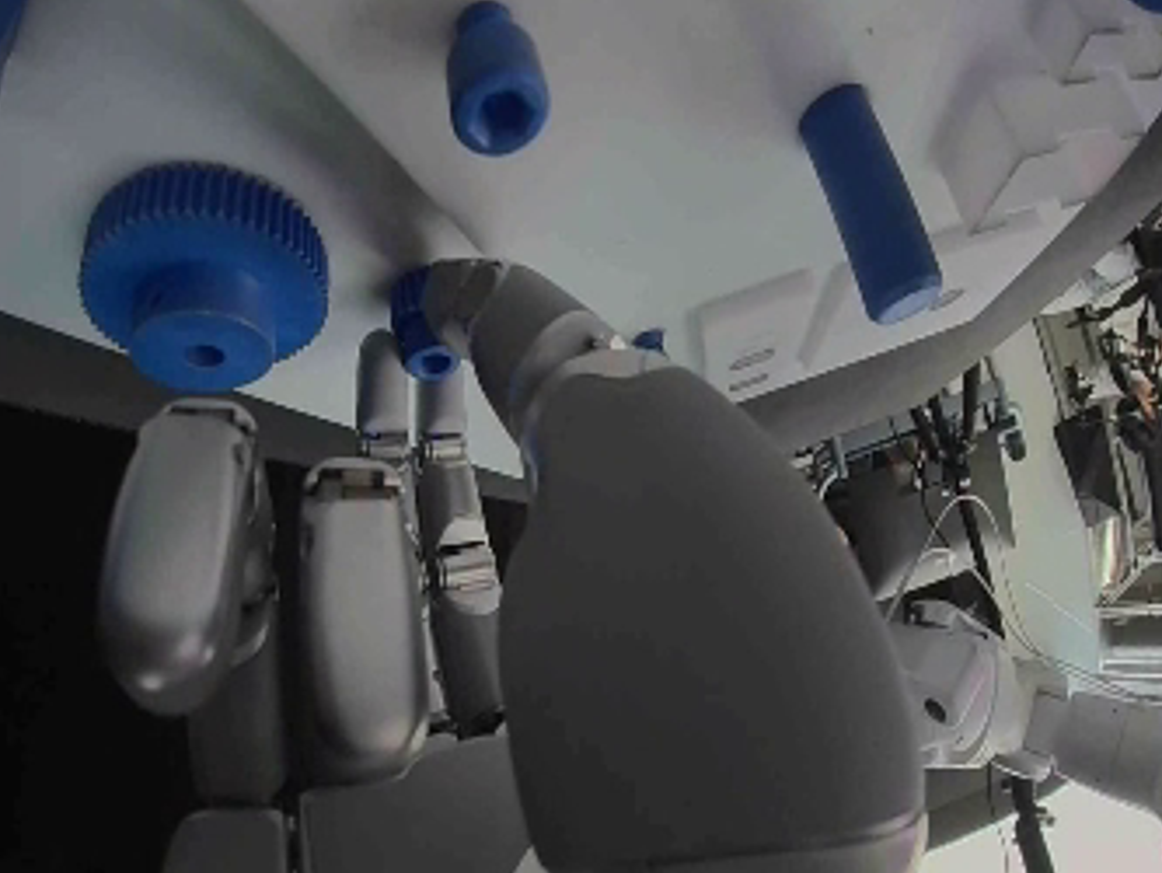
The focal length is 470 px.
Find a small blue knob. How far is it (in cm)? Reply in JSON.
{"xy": [497, 82], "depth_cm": 4.9}
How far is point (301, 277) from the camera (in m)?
0.096
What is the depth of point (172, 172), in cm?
6.8
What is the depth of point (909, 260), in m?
0.065
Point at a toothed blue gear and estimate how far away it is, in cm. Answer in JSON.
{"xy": [211, 281], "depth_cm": 8.0}
